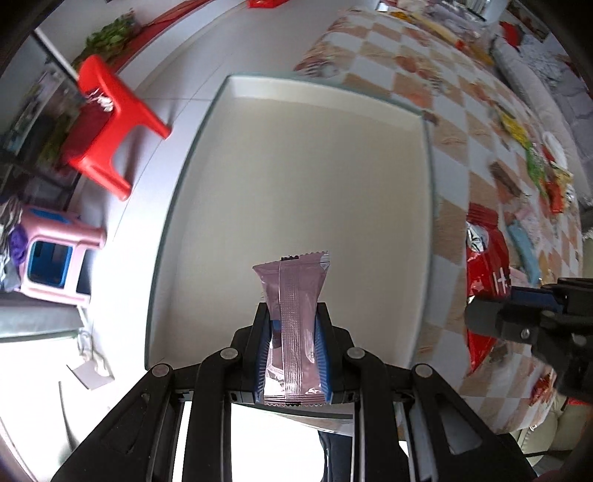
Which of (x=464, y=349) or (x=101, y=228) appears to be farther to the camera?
(x=101, y=228)

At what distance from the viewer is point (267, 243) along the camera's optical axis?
18.8cm

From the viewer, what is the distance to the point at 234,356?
0.08m

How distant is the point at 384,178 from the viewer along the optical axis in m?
0.20

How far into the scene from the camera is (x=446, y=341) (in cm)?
18.3

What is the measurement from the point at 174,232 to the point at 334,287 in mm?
139

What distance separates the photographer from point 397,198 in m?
0.20

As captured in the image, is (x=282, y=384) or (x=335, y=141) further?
(x=335, y=141)

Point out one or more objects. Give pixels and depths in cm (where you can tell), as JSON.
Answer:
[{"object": "pink stool", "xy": [55, 256]}, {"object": "checkered cloth", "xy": [455, 122], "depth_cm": 22.4}, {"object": "pink snack packet", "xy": [294, 312], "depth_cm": 11.0}, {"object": "empty white tray", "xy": [207, 155], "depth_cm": 19.6}, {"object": "red stool", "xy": [110, 124]}]

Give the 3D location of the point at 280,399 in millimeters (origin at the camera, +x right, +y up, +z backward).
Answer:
(-5, -67, -88)

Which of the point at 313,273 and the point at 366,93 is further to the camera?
the point at 366,93

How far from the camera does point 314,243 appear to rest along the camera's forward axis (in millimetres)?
188

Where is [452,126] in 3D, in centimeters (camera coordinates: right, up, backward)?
(22.4, 17.5, -22.2)

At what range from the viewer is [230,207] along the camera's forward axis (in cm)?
19.3

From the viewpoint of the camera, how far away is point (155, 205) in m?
0.80

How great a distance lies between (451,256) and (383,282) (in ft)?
0.30

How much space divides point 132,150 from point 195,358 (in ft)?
3.76

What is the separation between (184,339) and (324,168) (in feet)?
0.66
